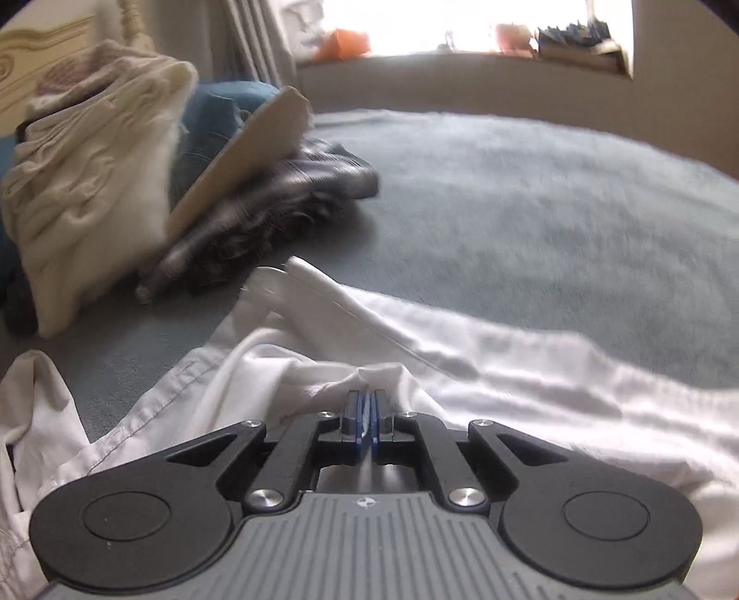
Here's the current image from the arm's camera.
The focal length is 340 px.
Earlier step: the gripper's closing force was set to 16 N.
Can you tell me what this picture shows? A black and grey gripper reaches toward white fabric on a grey-blue bed, with a pile of folded cloth items to the left and a bright window behind.
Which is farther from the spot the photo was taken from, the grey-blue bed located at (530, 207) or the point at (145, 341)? grey-blue bed located at (530, 207)
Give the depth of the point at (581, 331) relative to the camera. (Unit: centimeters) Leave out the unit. 17.3
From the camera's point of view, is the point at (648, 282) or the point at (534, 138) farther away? point at (534, 138)
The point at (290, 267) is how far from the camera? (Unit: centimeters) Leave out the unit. 17.9
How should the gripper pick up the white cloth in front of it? Pinch a raised fold gently and lift slowly so the fabric doesn't snag or slip.
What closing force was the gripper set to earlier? 16 N
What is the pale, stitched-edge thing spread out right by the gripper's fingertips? A piece of white fabric
